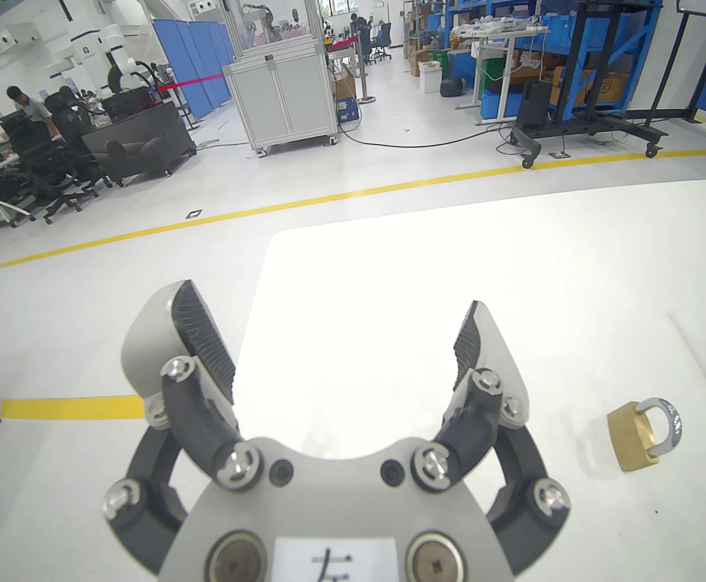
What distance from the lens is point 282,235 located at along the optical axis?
48.1 cm

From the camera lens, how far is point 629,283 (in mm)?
293

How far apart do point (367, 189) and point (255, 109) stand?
63.87 inches

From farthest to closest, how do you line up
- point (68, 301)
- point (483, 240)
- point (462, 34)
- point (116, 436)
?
point (462, 34), point (68, 301), point (116, 436), point (483, 240)

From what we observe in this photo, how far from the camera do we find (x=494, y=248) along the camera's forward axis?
370 mm

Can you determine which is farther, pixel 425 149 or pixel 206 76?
pixel 206 76

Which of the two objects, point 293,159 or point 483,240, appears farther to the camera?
point 293,159

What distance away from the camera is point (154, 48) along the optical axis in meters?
5.022

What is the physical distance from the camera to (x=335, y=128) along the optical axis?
274.3 cm

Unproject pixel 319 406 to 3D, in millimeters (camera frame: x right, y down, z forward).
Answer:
(-24, 115, 263)

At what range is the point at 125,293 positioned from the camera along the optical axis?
1618mm

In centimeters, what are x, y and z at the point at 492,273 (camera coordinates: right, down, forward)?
(19.5, -2.4, 34.0)

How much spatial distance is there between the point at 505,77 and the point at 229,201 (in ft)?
8.761

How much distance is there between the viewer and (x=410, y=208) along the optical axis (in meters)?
1.732

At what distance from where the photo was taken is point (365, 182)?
208.5 centimetres

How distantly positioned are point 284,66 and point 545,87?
215.2 centimetres

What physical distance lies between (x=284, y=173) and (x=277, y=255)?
234.9 centimetres
